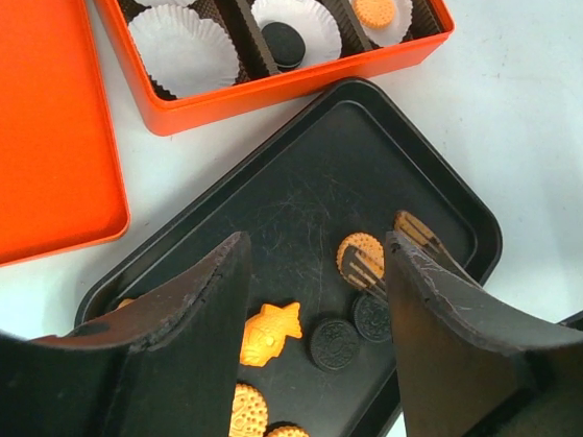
> If the orange lid at (x=1, y=192) were pushed directly toward the centre of the photo, which way would it move in the image, left or right?
right
> Should I advise someone starting from the orange lid at (x=1, y=192) to search to the right in the image for the orange cookie at (x=372, y=3)?
yes
